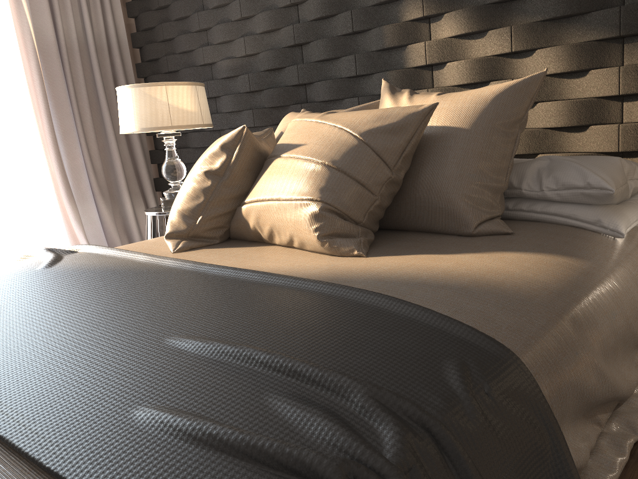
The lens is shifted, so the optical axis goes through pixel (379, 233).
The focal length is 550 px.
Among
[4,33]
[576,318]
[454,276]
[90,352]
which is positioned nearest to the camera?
[90,352]

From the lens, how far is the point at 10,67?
3211mm

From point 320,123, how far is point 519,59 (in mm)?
964

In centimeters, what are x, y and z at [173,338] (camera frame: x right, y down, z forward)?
(-35, 18, 93)

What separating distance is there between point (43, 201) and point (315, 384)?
3.28m

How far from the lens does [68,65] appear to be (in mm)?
3477

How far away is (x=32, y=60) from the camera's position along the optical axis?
3265 millimetres

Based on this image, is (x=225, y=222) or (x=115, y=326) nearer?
(x=115, y=326)

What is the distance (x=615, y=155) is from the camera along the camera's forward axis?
2.03 m

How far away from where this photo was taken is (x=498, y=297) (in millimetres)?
1142

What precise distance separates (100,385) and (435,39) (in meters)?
2.02

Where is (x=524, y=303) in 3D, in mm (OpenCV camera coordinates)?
(298, 143, 1129)

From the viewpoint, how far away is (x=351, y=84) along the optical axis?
8.88 ft

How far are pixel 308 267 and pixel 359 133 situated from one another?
16.9 inches

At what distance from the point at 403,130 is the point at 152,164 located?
3.08m

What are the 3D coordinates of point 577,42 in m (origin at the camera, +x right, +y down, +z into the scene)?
(0.73, -0.70, 2.02)

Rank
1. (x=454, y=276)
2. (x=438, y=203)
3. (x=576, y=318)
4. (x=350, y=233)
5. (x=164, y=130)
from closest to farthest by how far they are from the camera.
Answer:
(x=576, y=318), (x=454, y=276), (x=350, y=233), (x=438, y=203), (x=164, y=130)

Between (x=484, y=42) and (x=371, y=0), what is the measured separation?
0.62m

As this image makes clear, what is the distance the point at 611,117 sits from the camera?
2005 millimetres

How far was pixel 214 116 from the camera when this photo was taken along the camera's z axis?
3.38 meters

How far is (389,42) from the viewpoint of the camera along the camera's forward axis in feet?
8.13

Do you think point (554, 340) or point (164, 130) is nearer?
point (554, 340)

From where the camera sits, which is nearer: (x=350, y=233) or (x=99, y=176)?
(x=350, y=233)
